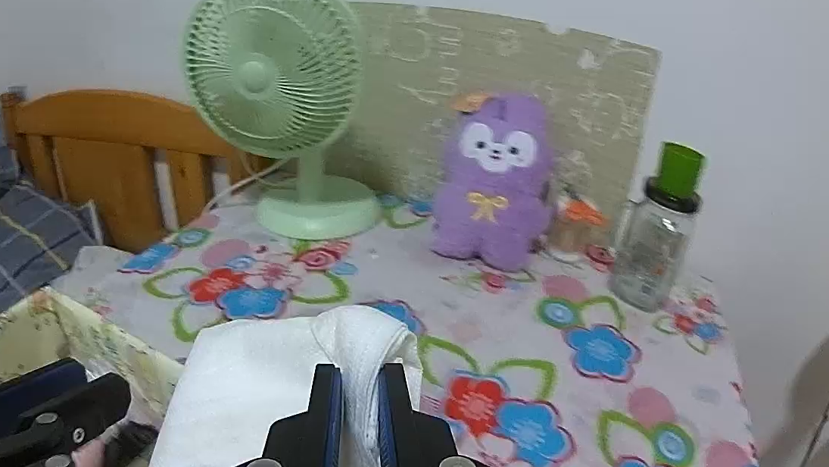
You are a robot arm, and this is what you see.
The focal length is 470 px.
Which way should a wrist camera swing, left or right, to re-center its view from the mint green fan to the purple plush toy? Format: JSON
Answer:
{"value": "right"}
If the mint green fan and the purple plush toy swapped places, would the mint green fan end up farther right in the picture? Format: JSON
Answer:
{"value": "yes"}
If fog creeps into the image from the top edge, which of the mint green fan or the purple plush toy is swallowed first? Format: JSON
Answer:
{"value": "the mint green fan"}
